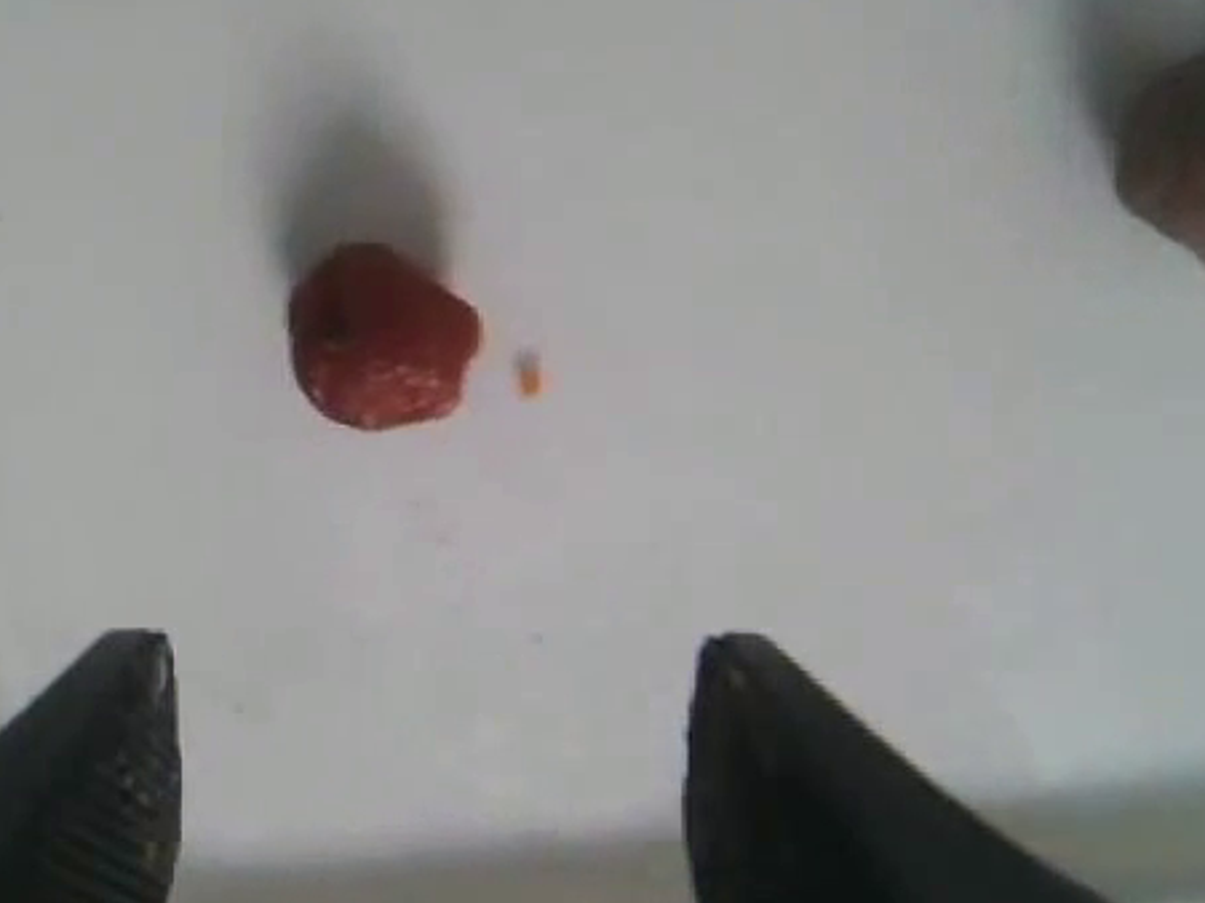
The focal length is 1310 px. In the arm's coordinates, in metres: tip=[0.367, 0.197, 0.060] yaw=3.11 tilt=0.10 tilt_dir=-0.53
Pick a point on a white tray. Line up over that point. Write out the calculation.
White tray: pixel (722, 65)
Going straight down, the gripper lands at: (466, 426)
Gap right in the image ≈ 0.032 m
Gap up in the image ≈ 0.052 m
Image right, in the arm's axes = (cos(yaw), sin(yaw)) = (cos(3.11), sin(3.11)) = (-1.000, 0.032)
Image up, in the arm's axes = (-sin(yaw), cos(yaw)) = (-0.032, -1.000)
Move = gap right × image right + gap up × image up = 0.032 × (-1.000, 0.032) + 0.052 × (-0.032, -1.000) = (-0.034, -0.051) m
Target = tip + move = (0.367, 0.197) + (-0.034, -0.051) = (0.333, 0.146) m
Length of the move = √((-0.034)² + (-0.051)²) = 0.061 m
Lined up to begin with (within 0.02 m)? 0.061 ≥ 0.02, so no
